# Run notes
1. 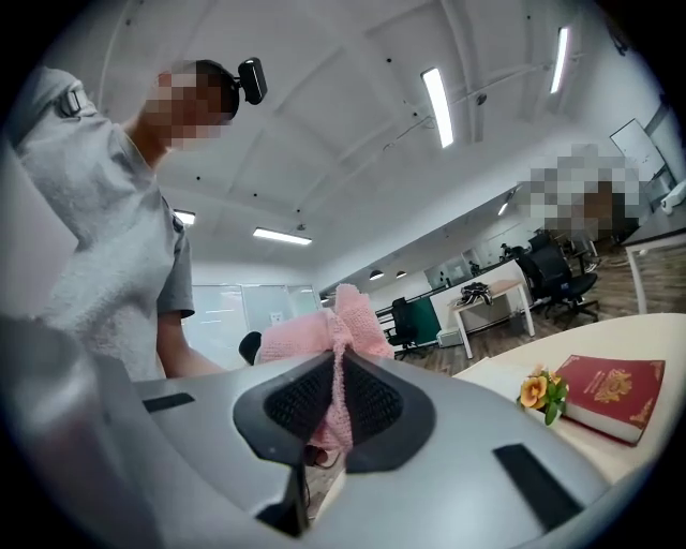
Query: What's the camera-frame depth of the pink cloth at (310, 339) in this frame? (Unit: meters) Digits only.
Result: 0.12
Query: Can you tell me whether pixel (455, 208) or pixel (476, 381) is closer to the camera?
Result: pixel (476, 381)
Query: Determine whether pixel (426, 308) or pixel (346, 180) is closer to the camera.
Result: pixel (346, 180)
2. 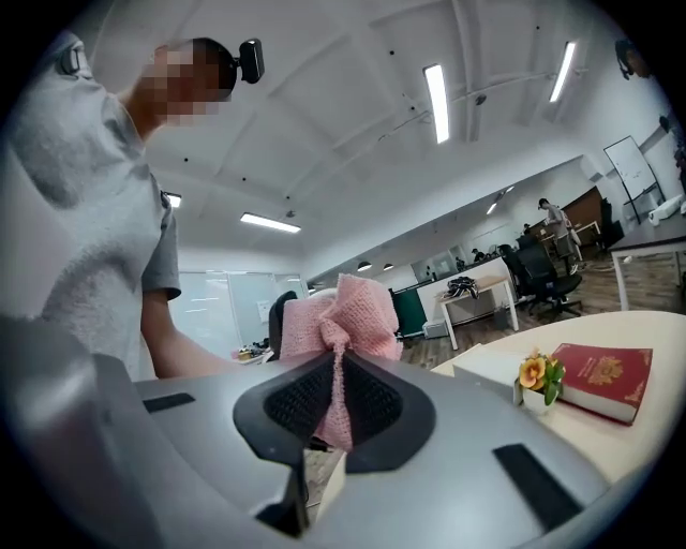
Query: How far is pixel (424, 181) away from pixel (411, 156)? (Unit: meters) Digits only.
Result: 0.70
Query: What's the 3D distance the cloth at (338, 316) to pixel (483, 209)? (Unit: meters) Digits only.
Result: 6.37
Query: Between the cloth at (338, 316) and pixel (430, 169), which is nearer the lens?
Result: cloth at (338, 316)
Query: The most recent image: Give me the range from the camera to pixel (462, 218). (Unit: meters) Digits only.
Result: 4.47
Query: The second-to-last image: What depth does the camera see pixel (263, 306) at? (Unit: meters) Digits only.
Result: 3.25
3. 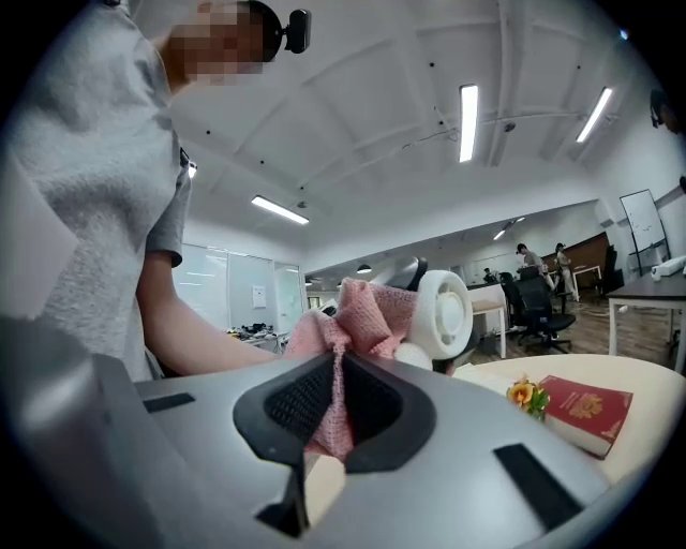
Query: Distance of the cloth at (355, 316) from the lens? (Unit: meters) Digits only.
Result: 0.12
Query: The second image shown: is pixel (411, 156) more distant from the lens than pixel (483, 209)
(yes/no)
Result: no
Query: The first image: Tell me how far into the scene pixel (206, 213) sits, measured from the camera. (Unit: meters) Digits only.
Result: 2.41
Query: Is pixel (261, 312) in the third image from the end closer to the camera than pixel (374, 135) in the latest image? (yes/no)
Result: no
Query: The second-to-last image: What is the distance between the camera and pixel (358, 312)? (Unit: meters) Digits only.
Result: 0.12
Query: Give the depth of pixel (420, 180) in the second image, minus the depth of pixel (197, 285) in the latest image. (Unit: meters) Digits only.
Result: 0.71
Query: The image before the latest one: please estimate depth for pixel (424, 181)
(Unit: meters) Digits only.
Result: 2.94
